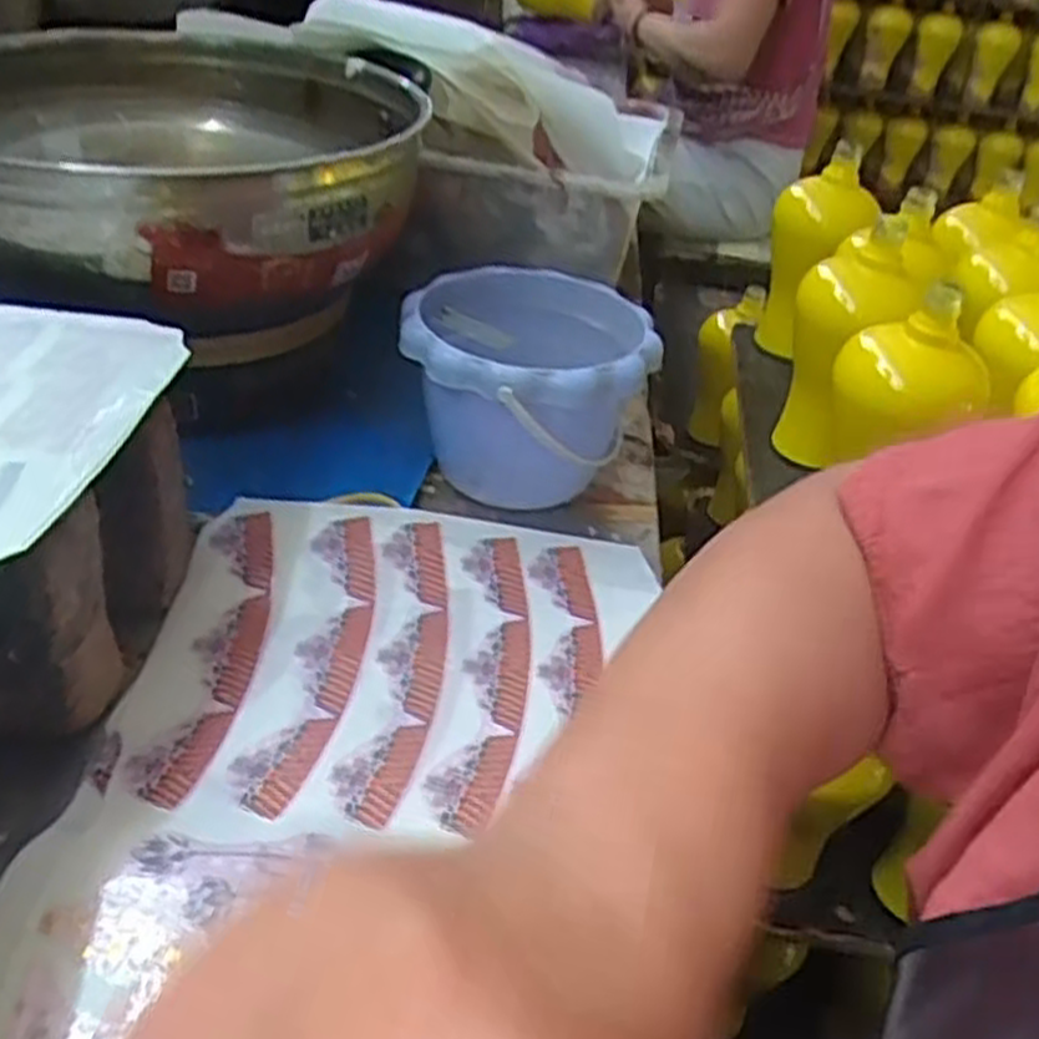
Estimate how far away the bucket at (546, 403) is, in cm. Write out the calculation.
Opposite edges: (398, 350), (663, 350)
Physical size: about 17.1 cm
Size in pixels = 663 - 398 = 265 px
Focal length: about 980 px
Distance from the camera = focal length * physical size / size in pixels = 980 * 17.1 / 265 = 63.2 cm
